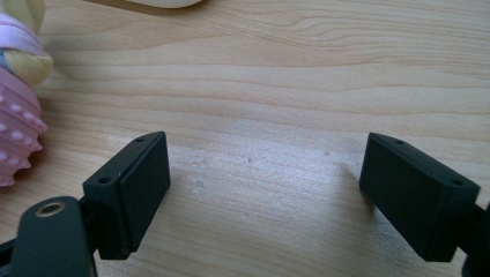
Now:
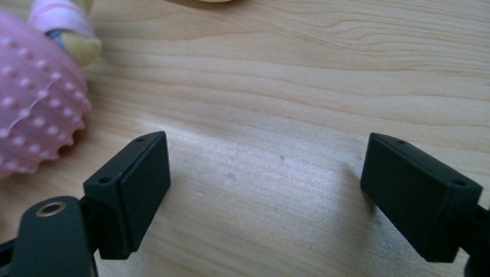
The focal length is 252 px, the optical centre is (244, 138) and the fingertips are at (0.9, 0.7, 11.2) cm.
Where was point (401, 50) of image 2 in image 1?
[362, 43]
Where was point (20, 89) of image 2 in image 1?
out of view
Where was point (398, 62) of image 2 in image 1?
[359, 56]
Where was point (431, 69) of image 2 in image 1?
[392, 60]
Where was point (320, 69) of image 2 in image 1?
[284, 68]
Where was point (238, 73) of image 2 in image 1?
[202, 78]
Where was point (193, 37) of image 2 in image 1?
[154, 45]
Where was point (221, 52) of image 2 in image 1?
[184, 58]
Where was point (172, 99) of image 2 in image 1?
[136, 111]
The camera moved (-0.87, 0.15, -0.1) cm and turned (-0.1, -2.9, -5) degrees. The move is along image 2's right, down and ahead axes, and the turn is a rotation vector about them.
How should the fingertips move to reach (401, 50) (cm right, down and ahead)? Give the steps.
Match in image 1: (362, 43)
Lens distortion: small
With the camera's turn undone = (362, 43) rotated by (0.1, 2.9, 5) degrees = (386, 51)
Parallax in x = 386 - 401 = -15 px
Pixels from centre = 386 - 244 = 142 px
Depth = (focal length · move right - pixels from centre · move ahead) / parallax = (252 · (-0.87) - 142 · (-0.1)) / (-15) = (-219.24 - (-14.2)) / (-15) = -205.04 / (-15) = 13.7 cm
Right of the camera = (x - centre x) · depth / focal length = (401 - 244) · 13.7 / 252 = 8.5 cm
Down from the camera = (y - centre y) · depth / focal length = (50 - 138) · 13.7 / 252 = -4.8 cm
From the fingertips = (right, down, depth) - fingertips = (8.5, -4.8, 13.7) - (0.9, 0.7, 11.2) = (7.6, -5.5, 2.5) cm
Is that point where the fingertips would close? no
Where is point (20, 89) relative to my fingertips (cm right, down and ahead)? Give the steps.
Match in image 1: out of view, so can't triangulate
Depth by eye ≈ 7.6 cm
Right of the camera = (x - centre x) · depth / focal length = (20 - 244) · 7.6 / 252 = -6.8 cm
Down from the camera = (y - centre y) · depth / focal length = (89 - 138) · 7.6 / 252 = -1.5 cm
From the fingertips = (right, down, depth) - fingertips = (-6.8, -1.5, 7.6) - (0.9, 0.7, 11.2) = (-7.7, -2.2, -3.6) cm
Is that point where the fingertips would close? no
